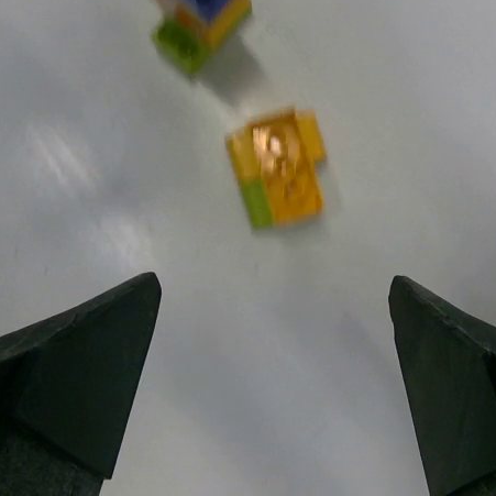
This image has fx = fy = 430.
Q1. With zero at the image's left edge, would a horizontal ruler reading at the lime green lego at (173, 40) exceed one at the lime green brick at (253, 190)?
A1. No.

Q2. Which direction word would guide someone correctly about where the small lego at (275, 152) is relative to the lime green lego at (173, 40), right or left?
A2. Right.

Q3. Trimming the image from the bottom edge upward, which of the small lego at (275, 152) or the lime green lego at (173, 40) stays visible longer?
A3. The lime green lego.

